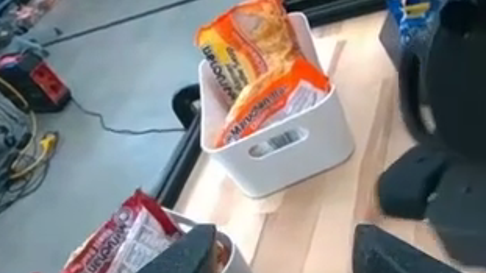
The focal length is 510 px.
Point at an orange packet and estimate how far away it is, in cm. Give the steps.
Location: (289, 89)
Edges: (225, 121), (321, 73)
Apparent span = sqrt((321 - 225)^2 + (121 - 73)^2) = 107 px
Actual span: about 10.3 cm
Distance from the camera = focal length * actual span / apparent span = 510 * 10.3 / 107 = 49.1 cm
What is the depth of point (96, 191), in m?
2.354
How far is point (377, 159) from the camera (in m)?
0.473
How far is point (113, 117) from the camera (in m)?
2.800
